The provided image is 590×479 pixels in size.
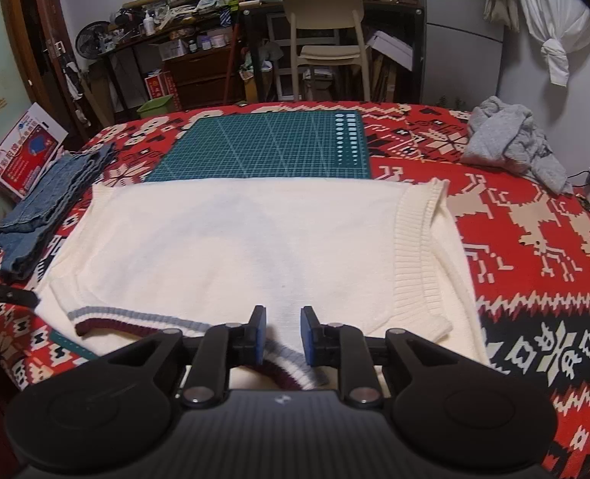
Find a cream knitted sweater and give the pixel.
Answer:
(236,252)

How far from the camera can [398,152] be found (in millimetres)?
344

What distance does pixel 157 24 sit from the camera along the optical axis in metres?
1.306

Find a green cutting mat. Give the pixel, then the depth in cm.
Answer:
(270,149), 36.9 cm

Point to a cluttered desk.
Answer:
(186,42)

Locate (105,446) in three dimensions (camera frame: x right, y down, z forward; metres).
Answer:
(-0.033, 0.036, 0.031)

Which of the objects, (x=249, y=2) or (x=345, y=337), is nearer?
(x=345, y=337)

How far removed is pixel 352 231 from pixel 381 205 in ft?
0.135

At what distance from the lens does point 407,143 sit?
35.7 centimetres

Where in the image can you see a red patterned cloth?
(529,237)

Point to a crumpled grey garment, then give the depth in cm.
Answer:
[510, 141], 27.7 cm

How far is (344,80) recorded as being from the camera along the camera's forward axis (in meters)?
1.480

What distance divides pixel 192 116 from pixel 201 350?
1.808ft

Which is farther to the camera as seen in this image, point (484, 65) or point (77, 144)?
point (77, 144)

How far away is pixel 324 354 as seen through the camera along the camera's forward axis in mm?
90

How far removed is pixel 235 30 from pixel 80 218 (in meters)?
1.573

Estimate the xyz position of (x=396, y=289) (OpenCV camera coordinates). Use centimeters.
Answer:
(7.1, 3.4, 18.7)

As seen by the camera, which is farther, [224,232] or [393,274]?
[224,232]

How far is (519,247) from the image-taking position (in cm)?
21.6

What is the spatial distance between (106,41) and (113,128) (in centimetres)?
177.1

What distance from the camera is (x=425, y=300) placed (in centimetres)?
18.1

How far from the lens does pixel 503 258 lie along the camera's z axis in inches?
8.32

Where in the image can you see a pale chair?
[327,42]
